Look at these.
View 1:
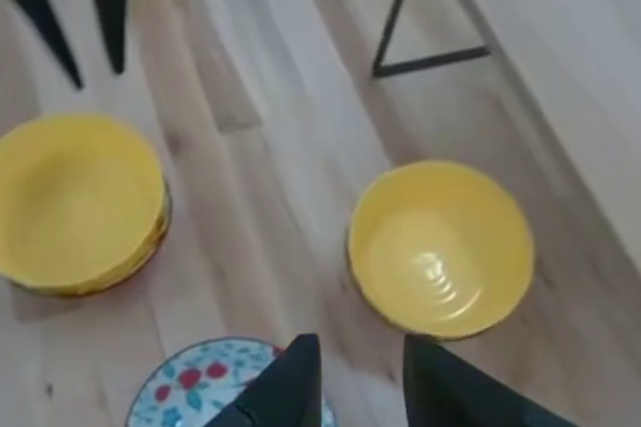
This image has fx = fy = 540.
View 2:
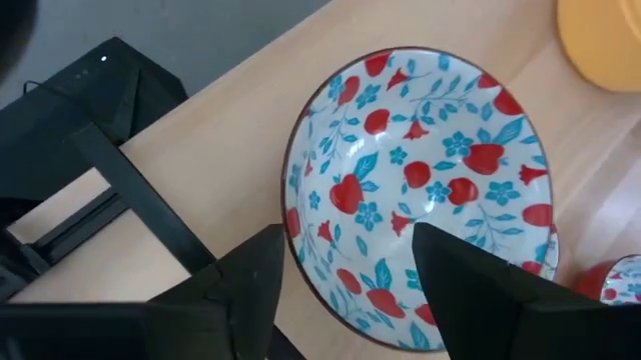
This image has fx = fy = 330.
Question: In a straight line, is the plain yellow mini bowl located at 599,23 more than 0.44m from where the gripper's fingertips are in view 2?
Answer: Nope.

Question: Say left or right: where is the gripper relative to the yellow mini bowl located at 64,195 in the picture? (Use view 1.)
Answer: Right.

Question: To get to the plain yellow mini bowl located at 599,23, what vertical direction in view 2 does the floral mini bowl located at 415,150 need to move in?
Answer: Up.

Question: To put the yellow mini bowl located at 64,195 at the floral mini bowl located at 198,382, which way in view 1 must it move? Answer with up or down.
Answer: Down.

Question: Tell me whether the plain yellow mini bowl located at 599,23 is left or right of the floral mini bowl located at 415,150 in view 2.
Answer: Right.

